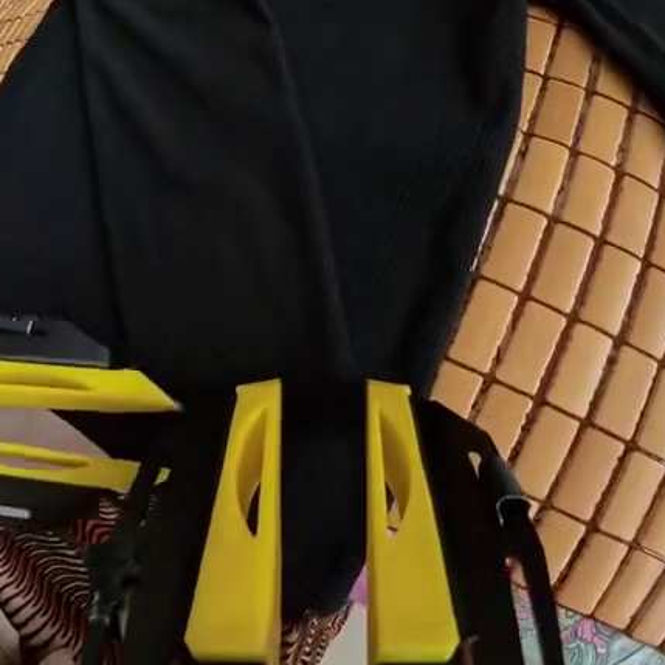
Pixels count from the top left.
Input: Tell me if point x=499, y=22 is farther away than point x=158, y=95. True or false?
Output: false
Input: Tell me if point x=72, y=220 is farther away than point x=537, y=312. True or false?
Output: true
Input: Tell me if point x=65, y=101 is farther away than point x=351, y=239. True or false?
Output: true
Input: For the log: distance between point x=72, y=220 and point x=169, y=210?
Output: Best guess: 8.1 centimetres.
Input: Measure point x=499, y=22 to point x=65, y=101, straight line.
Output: That's roughly 28.7 centimetres.
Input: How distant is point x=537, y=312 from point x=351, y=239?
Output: Best guess: 9.2 centimetres.
